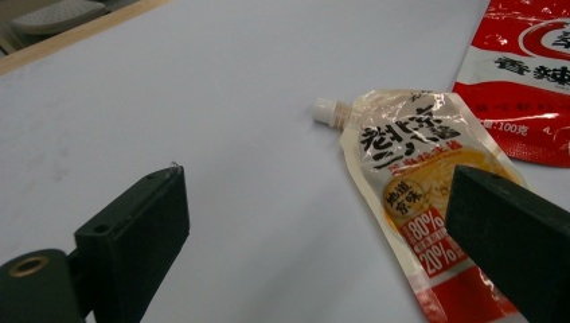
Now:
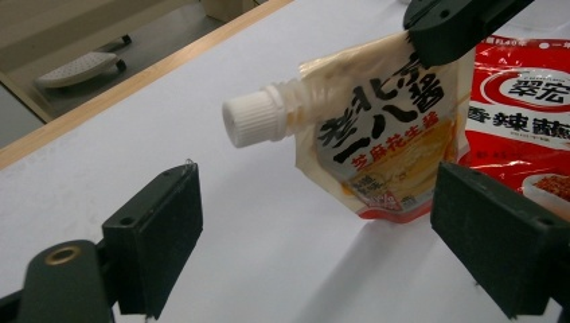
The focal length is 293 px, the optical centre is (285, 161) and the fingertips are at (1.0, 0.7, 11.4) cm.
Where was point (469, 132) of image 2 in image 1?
[507, 83]
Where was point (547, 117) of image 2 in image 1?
out of view
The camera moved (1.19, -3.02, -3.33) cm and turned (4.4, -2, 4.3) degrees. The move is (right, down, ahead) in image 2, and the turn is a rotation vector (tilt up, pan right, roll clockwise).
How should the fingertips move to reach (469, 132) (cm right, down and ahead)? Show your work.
Same point in image 1: (507, 83)
Lens distortion: small
With the camera's turn undone = (507, 83) rotated by (-4.4, 2, -4.3) degrees = (513, 88)
Shift in x = 513 - 469 = 44 px
Pixels from centre = 513 - 285 = 228 px
Depth = (focal length * move right - pixels from centre * move ahead) / shift = (293 * 1.19 - 228 * (-3.33)) / 44 = (348.67 - (-759.24)) / 44 = 1107.91 / 44 = 25.2 cm
Right of the camera ≈ 16.0 cm
Down from the camera ≈ -2.5 cm
From the fingertips = (right, down, depth) - fingertips = (16.0, -2.5, 25.2) - (1.0, 0.7, 11.4) = (15.0, -3.2, 13.8) cm
Is that point where the fingertips would close? no
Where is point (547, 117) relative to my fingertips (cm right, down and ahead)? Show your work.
Same point in image 1: out of view, so can't triangulate
Estimated depth ≈ 25.3 cm
Right of the camera ≈ 22.9 cm
Down from the camera ≈ -3.8 cm
From the fingertips = (right, down, depth) - fingertips = (22.9, -3.8, 25.3) - (1.0, 0.7, 11.4) = (21.9, -4.5, 13.9) cm
Is that point where the fingertips would close? no
